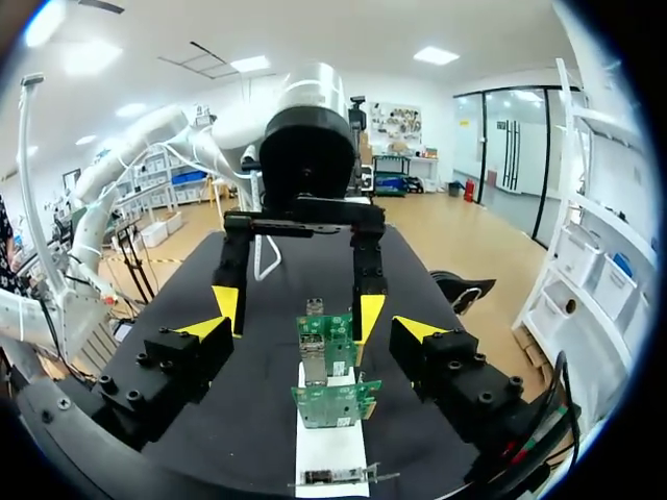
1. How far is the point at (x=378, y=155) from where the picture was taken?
359.9 centimeters
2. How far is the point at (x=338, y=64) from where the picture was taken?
300.9 centimeters
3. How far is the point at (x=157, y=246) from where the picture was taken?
246.7 centimeters
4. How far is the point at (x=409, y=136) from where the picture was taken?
367.9 centimeters
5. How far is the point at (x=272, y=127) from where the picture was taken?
12.9 centimeters
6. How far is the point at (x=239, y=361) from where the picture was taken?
29.8 centimeters
